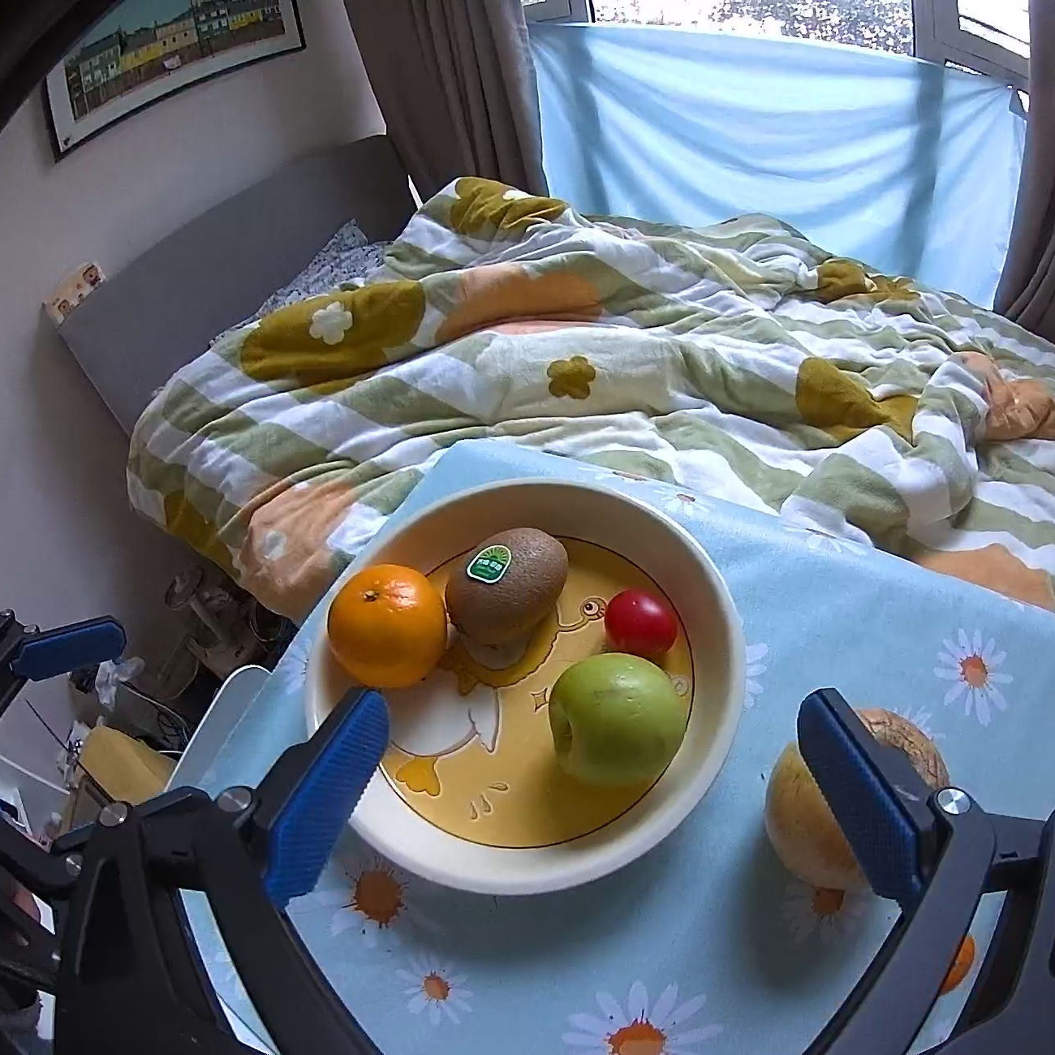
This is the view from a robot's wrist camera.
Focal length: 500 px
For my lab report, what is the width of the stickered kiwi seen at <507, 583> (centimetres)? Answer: 6.1
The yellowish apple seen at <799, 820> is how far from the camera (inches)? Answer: 5.4
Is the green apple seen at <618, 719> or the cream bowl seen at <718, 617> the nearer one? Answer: green apple
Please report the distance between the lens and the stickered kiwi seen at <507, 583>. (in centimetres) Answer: 21.8
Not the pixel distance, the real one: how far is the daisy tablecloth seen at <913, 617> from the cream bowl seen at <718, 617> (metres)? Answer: 0.121
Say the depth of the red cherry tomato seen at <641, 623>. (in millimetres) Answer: 213
